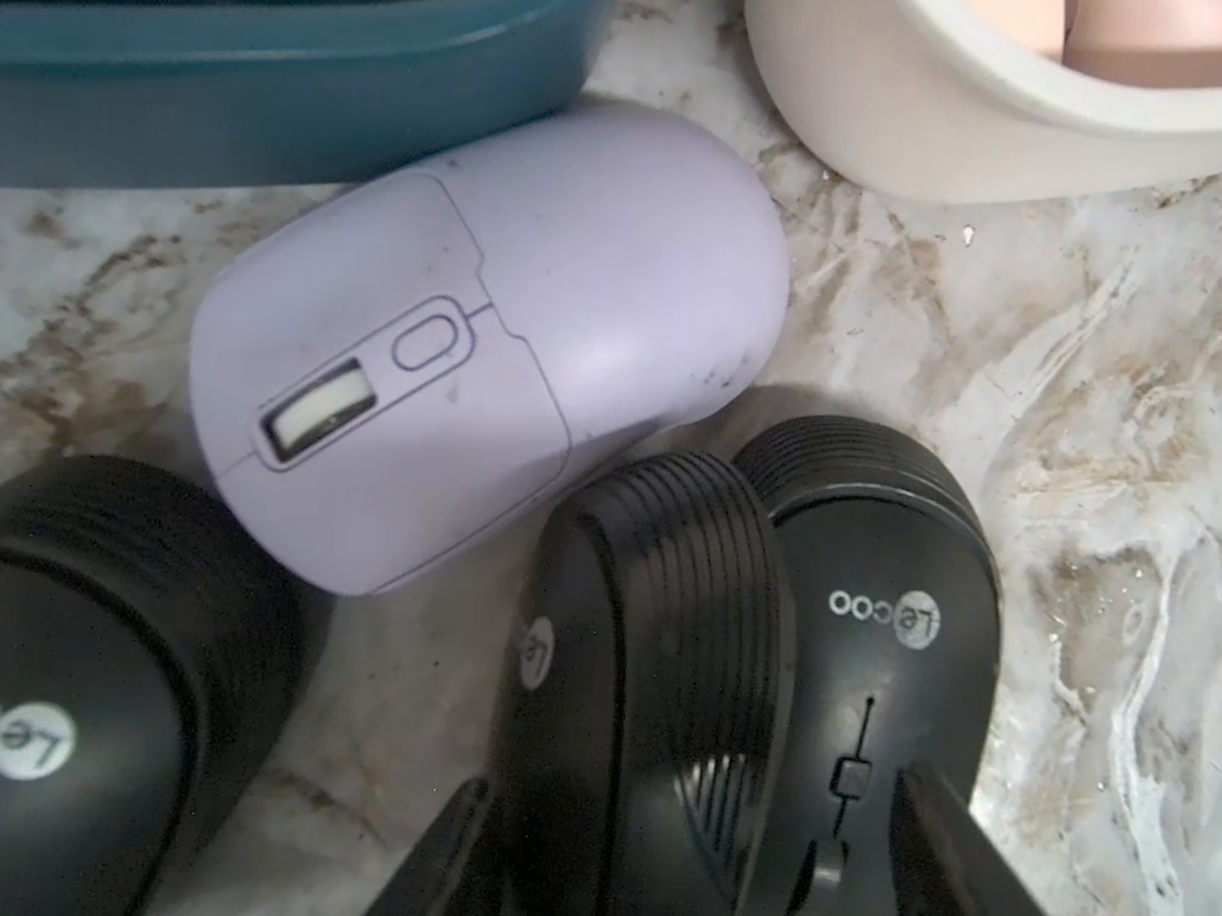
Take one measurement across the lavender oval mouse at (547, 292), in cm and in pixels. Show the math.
Physical size ≈ 10.3 cm
Edge pixels: (214, 476), (757, 177)
Size in pixels = sqrt((757 - 214)^2 + (476 - 177)^2) = 620 px
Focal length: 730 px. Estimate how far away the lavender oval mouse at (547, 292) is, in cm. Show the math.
Distance from the camera = focal length * physical size / size in pixels = 730 * 10.3 / 620 = 12.1 cm
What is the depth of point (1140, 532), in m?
0.171
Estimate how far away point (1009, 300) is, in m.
0.170
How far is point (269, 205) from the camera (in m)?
0.139
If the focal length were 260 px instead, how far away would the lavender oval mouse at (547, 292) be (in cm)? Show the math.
Distance from the camera = focal length * physical size / size in pixels = 260 * 10.3 / 620 = 4.3 cm
